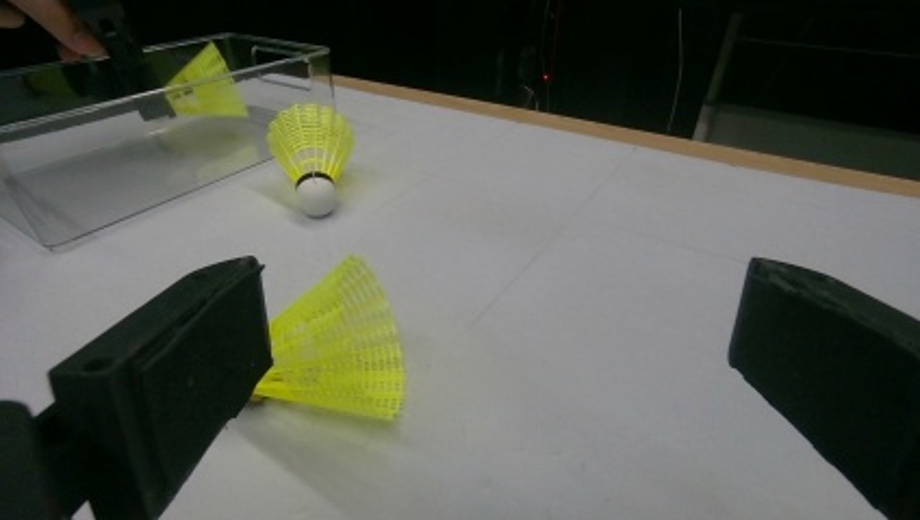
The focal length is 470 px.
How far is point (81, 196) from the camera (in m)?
0.293
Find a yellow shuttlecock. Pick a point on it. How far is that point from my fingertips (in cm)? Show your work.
Where the fingertips would meet: pixel (496, 287), depth ≈ 11.2 cm
Yellow shuttlecock: pixel (337, 373), depth ≈ 18.3 cm
Forward = object depth - fingertip depth = 18.3 - 11.2 = 7.1 cm
Right of the fingertips ≈ -5.6 cm
Down from the fingertips ≈ 3.8 cm
Straight-line distance = √(forward² + right² + down²) = √(7.1² + (-5.6)² + 3.8²) = 9.8 cm
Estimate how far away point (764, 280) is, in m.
0.081
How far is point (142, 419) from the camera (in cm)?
5.5
